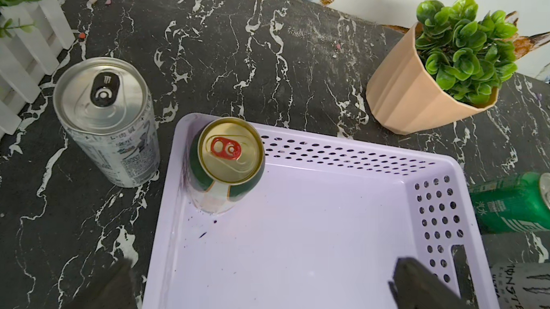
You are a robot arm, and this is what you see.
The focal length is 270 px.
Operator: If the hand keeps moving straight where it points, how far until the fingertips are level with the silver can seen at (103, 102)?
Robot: 10.1 centimeters
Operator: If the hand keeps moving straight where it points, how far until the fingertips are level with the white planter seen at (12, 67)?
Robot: 18.4 centimeters
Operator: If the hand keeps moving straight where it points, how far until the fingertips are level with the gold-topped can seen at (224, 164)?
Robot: 11.5 centimeters
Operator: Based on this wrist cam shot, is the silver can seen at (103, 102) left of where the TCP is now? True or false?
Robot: True
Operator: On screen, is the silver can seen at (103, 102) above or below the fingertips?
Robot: Above
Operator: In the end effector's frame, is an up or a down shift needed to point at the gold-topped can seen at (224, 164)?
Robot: Down
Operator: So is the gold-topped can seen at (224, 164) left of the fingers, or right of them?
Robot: Left
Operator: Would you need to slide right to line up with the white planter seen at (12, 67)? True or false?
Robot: False
